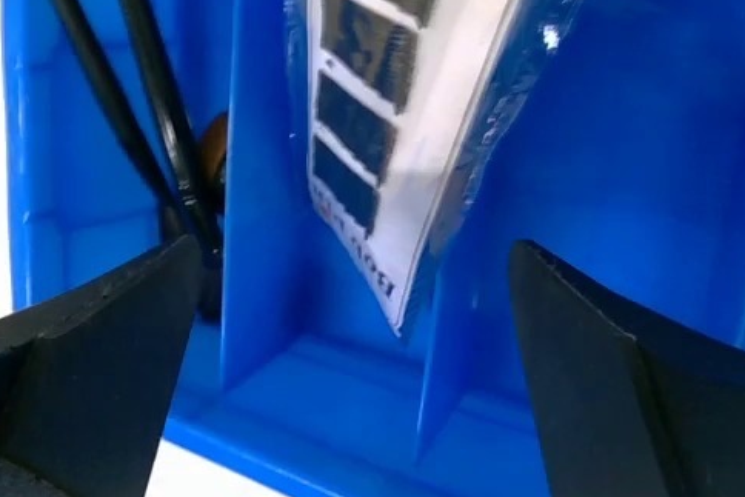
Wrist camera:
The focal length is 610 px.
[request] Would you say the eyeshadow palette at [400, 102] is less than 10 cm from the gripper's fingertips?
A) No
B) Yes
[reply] B)
